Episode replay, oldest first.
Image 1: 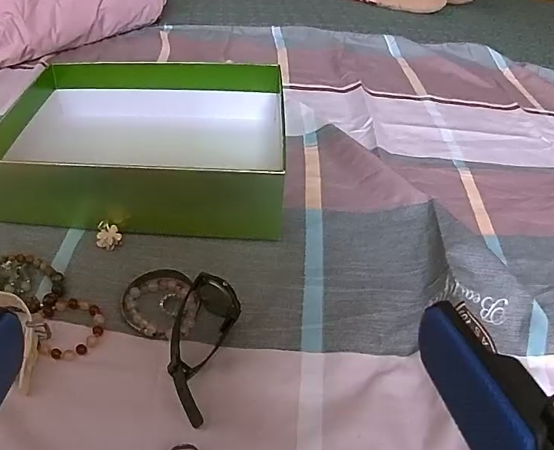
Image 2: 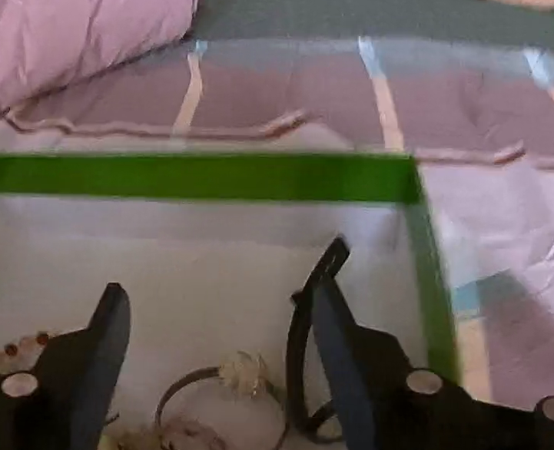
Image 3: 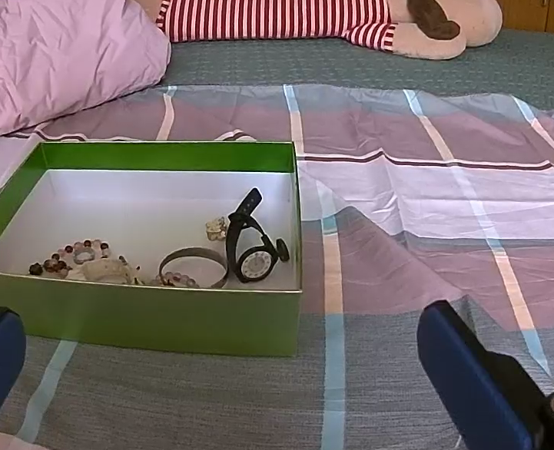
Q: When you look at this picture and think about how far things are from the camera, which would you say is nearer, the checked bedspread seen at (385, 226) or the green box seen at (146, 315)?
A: green box
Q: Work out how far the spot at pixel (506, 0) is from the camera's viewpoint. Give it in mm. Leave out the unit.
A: 1190
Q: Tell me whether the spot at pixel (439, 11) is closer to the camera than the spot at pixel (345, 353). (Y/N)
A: N.
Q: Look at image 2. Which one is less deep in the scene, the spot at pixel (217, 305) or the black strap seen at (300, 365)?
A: black strap seen at (300, 365)
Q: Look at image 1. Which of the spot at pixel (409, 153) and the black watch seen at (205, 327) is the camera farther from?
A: spot at pixel (409, 153)
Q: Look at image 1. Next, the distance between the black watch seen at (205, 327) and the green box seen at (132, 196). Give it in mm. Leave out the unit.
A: 121
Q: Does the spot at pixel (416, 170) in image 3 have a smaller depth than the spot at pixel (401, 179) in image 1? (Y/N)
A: N.
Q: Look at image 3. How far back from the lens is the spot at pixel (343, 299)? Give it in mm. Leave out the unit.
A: 398
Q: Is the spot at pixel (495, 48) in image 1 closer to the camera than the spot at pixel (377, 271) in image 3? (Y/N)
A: N.
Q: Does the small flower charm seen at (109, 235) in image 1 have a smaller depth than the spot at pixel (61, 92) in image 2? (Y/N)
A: Y.
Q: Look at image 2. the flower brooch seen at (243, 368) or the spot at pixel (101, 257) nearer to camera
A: flower brooch seen at (243, 368)
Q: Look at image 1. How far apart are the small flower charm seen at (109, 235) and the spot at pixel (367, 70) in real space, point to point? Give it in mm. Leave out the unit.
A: 473
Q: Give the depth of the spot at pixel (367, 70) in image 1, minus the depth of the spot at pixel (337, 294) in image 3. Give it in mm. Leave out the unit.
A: 274
